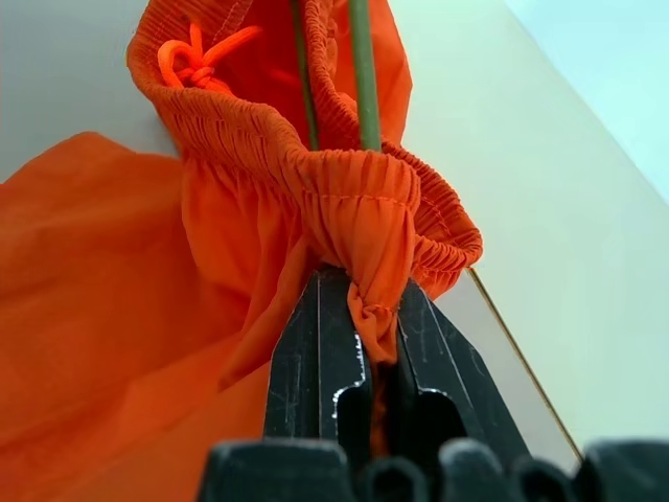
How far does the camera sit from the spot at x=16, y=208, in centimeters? 18.5 centimeters
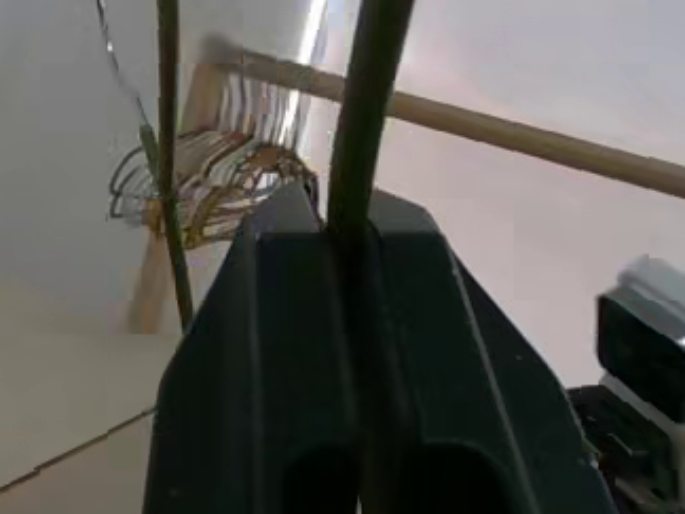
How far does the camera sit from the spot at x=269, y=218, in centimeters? 7.9 centimeters
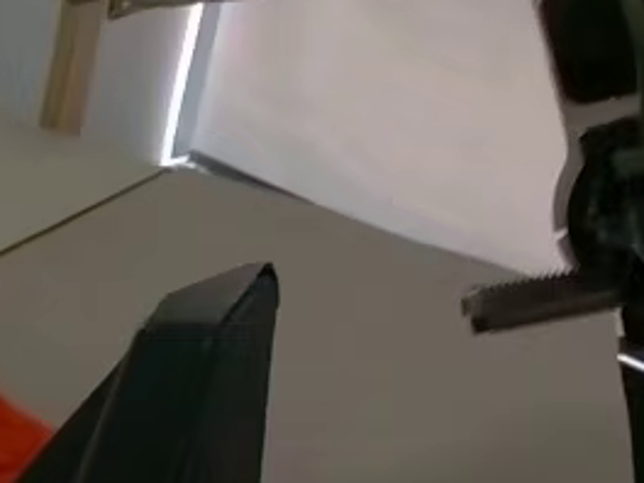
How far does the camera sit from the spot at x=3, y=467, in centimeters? 34.7 centimeters
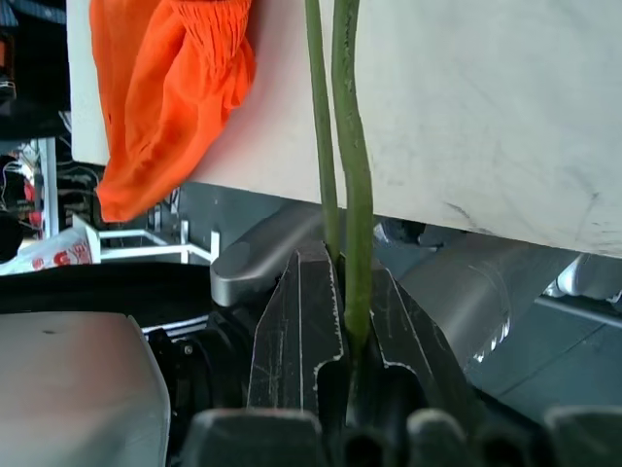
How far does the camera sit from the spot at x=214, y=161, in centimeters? 26.3 centimeters
